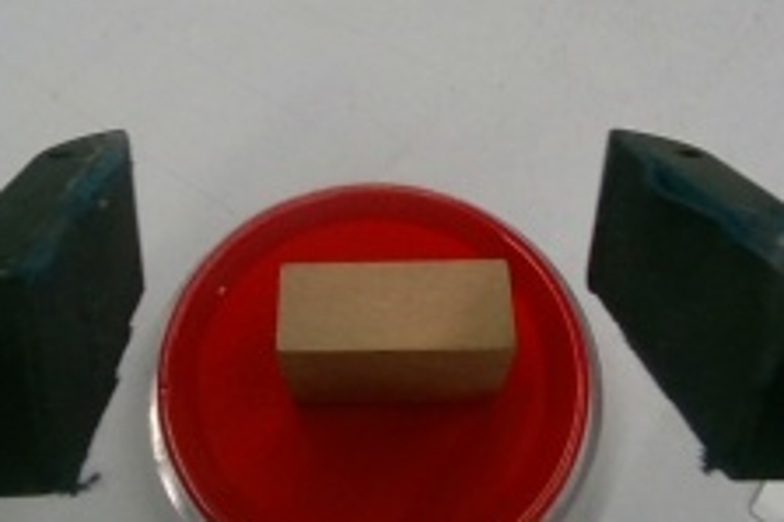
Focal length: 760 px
Lit by the same flash from equal distance, which of the small tan wooden block @ [393, 331] or the red dish @ [376, 502] would block less of the light?

the small tan wooden block

If a robot planned a grasp for the small tan wooden block @ [393, 331] assuming it was the size of the red dish @ [376, 502], would it underestimate or overestimate the object's width?

overestimate

